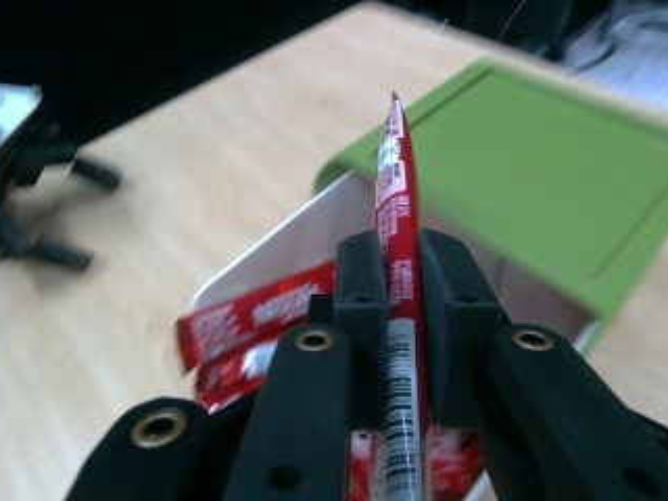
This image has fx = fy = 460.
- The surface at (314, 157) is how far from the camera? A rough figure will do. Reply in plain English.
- It's roughly 44 centimeters from the lens.
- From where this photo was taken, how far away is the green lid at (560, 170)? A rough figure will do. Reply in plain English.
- Estimated at 21 centimeters.
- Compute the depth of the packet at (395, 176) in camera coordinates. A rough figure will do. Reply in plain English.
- Depth: 13 centimeters.
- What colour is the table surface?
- The table is a light wood colour.
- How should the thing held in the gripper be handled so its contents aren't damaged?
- Grip gently, without crushing it.
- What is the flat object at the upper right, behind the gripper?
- It is a lid that looks attached to the open box.
